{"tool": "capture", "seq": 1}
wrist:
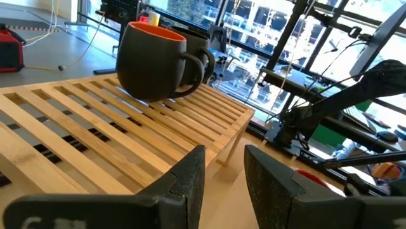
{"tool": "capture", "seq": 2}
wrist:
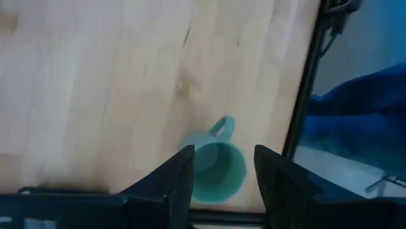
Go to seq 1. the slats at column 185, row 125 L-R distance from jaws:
Left: 4 centimeters
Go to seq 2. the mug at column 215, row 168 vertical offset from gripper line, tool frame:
Down: 14 centimeters
